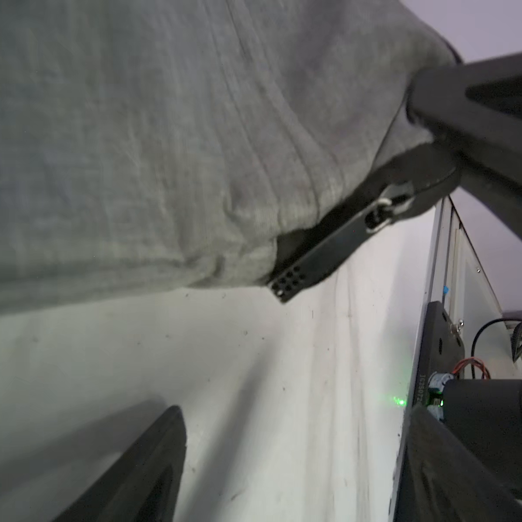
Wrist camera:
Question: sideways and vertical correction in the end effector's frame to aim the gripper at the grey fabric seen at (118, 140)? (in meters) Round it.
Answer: You'd move 0.05 m to the left and 0.08 m up.

